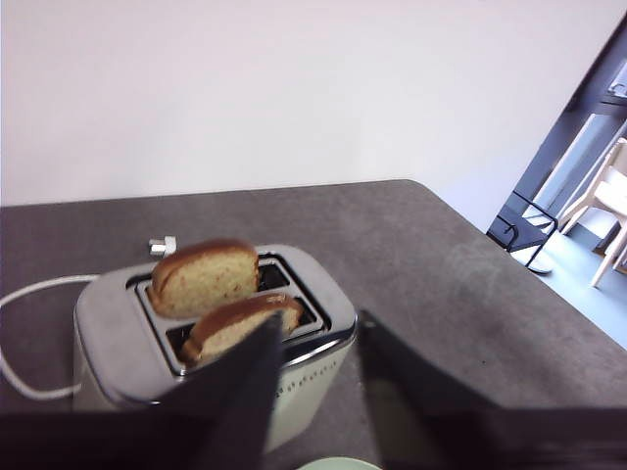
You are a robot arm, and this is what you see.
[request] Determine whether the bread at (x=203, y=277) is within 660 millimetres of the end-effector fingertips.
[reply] yes
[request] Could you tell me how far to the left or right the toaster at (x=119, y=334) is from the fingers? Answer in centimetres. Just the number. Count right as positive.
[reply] -16.4
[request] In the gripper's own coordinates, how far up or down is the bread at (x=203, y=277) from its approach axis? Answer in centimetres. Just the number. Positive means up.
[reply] -10.7
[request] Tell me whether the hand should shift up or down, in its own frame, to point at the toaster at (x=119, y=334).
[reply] down
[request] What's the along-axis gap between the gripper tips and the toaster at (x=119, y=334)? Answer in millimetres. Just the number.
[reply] 196
